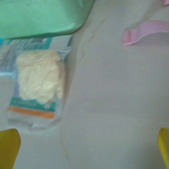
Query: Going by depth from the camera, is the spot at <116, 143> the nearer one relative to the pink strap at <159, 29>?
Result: yes
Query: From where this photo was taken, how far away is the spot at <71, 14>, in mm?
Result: 217 mm
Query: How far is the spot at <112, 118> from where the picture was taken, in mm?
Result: 156 mm
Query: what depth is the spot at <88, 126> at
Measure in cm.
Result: 16.0 cm
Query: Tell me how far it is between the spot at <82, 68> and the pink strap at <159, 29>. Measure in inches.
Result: 4.4 in
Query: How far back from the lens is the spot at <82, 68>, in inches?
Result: 7.9 in
